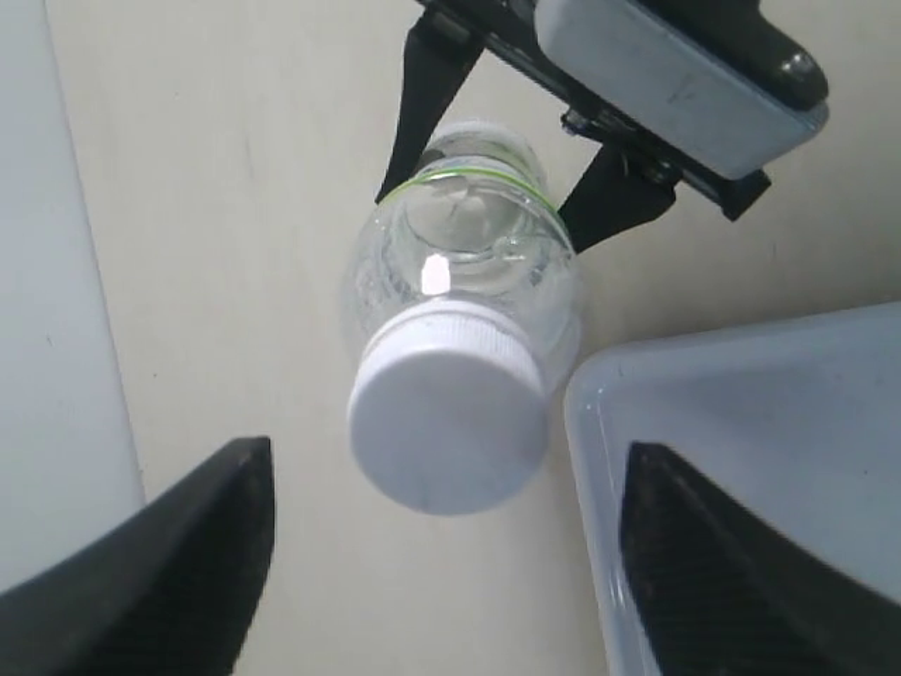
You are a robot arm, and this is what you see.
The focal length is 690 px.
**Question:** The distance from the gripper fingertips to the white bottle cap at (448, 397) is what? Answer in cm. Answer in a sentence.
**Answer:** The separation between the fingertips and the white bottle cap at (448, 397) measures 1.6 cm.

